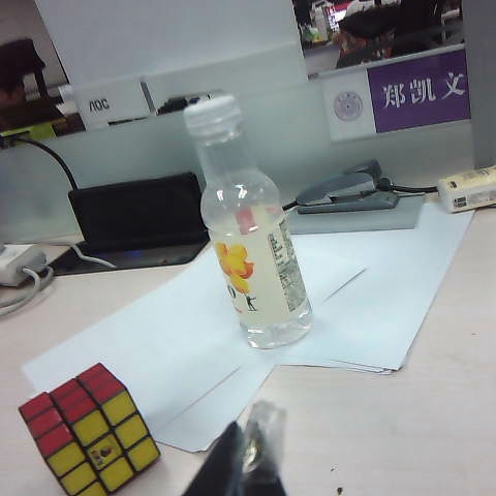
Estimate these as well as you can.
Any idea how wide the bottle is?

5.9 centimeters.

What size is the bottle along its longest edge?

20.2 centimeters.

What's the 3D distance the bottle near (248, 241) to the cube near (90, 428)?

16.0 centimeters.

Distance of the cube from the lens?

28.6 centimeters.

